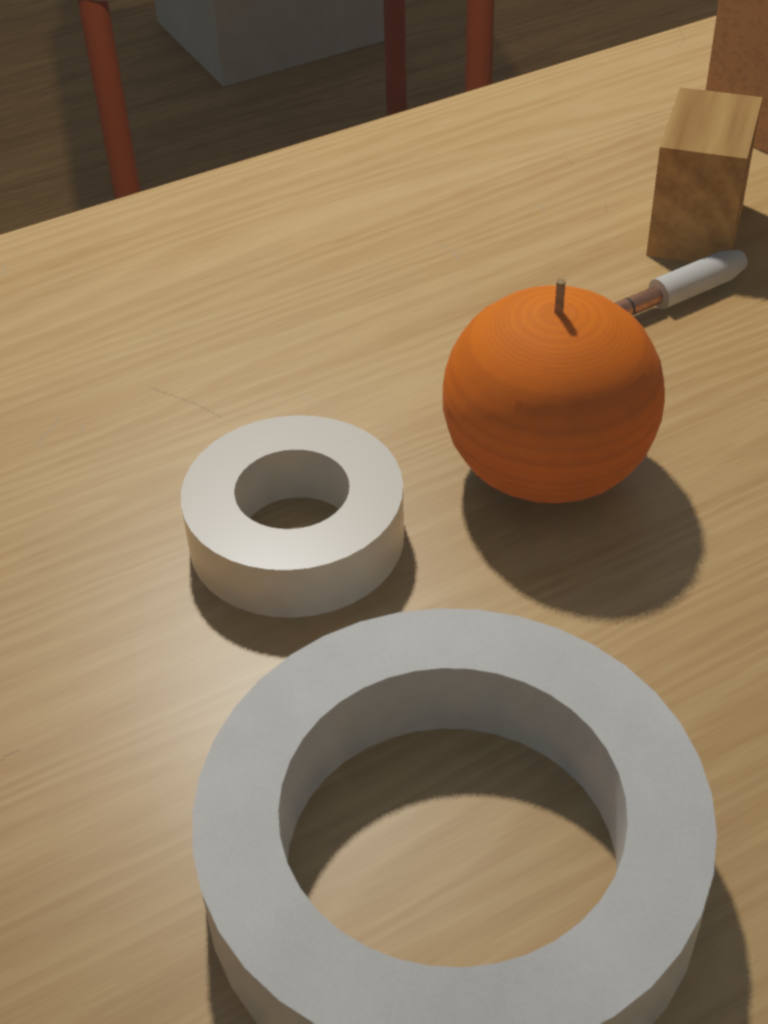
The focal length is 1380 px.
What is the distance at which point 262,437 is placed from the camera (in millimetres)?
397

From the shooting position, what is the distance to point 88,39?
51.70 inches

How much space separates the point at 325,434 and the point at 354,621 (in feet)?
0.191

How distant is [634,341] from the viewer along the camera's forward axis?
0.372m

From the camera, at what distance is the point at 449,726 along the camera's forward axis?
1.132ft

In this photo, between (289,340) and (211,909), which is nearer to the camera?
(211,909)

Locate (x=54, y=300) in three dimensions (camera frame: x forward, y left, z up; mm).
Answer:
(480, 114, 73)

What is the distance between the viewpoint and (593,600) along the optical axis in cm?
37.5

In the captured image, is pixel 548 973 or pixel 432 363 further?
pixel 432 363

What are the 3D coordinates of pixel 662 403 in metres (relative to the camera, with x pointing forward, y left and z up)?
(0.381, -0.077, 0.030)

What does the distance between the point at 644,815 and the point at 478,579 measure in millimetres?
100

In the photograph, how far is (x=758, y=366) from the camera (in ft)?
1.455

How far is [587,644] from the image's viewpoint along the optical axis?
33.3cm

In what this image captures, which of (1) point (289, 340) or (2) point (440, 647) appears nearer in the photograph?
(2) point (440, 647)

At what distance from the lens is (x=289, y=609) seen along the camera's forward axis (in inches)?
14.60

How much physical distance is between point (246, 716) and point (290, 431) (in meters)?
0.105

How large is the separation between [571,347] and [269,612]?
107mm

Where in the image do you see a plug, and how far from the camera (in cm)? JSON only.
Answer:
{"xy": [686, 282], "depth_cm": 46.2}
